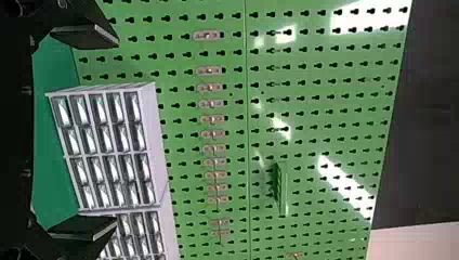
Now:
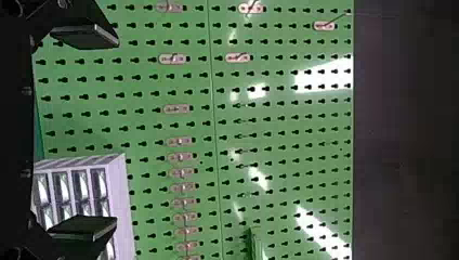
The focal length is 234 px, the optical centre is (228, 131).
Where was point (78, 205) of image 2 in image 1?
[115, 127]
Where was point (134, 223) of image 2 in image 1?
[166, 151]
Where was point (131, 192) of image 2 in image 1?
[162, 121]
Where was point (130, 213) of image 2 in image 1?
[162, 142]
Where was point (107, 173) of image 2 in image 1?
[140, 98]
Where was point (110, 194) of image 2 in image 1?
[144, 118]
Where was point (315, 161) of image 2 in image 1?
[351, 99]
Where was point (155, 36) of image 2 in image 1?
out of view
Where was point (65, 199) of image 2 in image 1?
[103, 121]
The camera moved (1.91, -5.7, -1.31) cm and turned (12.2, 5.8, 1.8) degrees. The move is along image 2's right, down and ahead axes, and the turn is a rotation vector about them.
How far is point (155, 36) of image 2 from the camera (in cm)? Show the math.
In image 1: out of view, so can't triangulate
Estimated depth: about 68.8 cm
